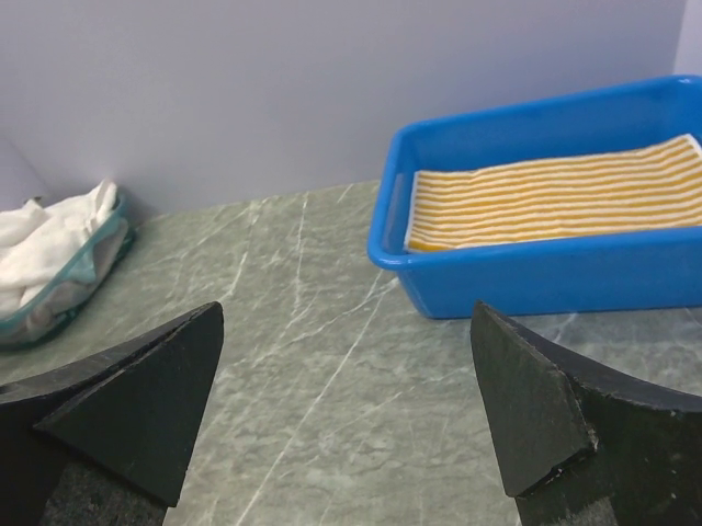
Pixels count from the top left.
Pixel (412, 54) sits 25.3 inches from the camera.
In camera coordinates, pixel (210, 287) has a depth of 27.4 inches.
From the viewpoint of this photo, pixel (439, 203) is 23.0 inches away.
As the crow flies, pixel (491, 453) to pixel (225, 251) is 21.7 inches.
